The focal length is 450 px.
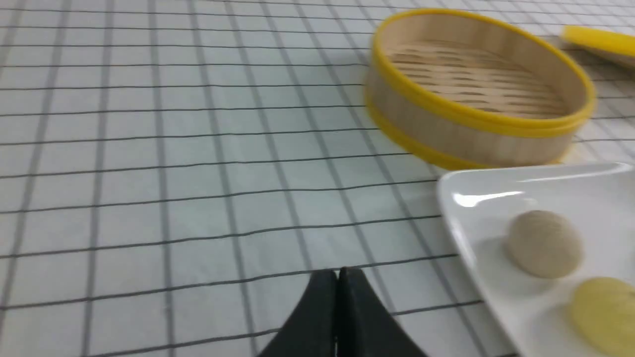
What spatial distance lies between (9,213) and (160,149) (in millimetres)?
127

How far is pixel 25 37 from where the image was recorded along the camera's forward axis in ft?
1.684

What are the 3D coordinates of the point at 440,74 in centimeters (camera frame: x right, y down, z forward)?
(13.8, -12.5, 51.2)

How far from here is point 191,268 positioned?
1.069 ft

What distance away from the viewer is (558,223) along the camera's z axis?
328 mm

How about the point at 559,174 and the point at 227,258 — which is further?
the point at 559,174

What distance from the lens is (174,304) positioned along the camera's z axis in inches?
11.97

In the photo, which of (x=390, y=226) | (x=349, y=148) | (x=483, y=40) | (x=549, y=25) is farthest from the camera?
(x=549, y=25)

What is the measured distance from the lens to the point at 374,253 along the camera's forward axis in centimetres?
35.8

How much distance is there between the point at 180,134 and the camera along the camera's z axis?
0.431m

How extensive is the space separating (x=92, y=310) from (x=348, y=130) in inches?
11.39

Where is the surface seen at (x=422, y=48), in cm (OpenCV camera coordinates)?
(12.5, -16.5, 54.6)

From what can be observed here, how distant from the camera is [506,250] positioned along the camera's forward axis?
0.363 m

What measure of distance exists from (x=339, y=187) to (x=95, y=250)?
0.666ft

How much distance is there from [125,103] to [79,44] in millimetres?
130

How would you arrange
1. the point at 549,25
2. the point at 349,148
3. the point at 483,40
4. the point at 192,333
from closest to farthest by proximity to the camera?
the point at 192,333, the point at 349,148, the point at 483,40, the point at 549,25

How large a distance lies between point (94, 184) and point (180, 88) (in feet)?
0.517

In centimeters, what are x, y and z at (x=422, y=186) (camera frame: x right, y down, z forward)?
(9.8, 0.2, 42.4)

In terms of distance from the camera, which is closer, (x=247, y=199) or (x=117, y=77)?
(x=247, y=199)

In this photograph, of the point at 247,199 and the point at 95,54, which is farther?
the point at 95,54

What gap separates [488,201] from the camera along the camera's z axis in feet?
1.317

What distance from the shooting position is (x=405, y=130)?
43.9 cm

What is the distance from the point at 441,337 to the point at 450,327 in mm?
11
